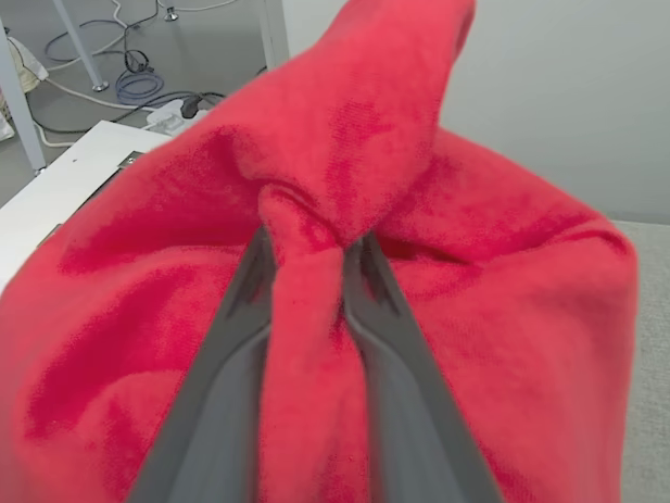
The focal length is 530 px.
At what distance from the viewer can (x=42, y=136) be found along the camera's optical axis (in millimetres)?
1069

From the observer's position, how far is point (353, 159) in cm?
9.2

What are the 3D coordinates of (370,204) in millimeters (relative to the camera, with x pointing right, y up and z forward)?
(6, 8, 93)

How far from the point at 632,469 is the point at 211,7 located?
4.911 feet

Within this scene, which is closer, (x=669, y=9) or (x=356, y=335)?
(x=356, y=335)

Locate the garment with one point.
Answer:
[510, 350]

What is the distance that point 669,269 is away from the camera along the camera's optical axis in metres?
0.344

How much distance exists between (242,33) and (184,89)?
0.274m

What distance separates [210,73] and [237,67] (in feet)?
0.216

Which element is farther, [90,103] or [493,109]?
[90,103]

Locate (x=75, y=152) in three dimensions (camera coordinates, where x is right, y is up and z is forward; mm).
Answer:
(-393, 150, 764)

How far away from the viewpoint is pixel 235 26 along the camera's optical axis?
52.87 inches

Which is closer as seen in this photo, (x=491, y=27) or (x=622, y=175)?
(x=491, y=27)

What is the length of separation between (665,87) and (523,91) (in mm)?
122

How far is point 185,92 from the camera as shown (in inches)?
42.06

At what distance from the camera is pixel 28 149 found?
0.946 meters

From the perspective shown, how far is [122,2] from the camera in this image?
1483 millimetres

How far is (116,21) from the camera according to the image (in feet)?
4.585
